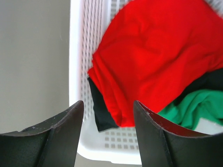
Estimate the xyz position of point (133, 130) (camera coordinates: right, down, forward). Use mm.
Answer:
(41, 84, 249)

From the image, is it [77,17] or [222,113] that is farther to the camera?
[222,113]

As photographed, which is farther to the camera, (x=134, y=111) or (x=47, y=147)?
(x=134, y=111)

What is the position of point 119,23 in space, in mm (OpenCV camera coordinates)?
(13, -98, 218)

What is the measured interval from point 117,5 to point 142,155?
0.826 ft

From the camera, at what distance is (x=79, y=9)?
0.166 m

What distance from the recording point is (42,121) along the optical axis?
304 millimetres

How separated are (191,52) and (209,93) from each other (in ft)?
0.219

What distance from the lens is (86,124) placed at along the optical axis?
218 mm

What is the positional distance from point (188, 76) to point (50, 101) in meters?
0.271

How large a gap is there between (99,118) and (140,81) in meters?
0.085

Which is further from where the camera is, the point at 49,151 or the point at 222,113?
the point at 222,113

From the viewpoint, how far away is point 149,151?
0.290 ft

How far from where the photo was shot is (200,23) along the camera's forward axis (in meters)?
0.211

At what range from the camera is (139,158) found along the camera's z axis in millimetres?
209

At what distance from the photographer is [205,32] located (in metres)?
0.212

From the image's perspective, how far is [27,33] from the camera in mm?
269
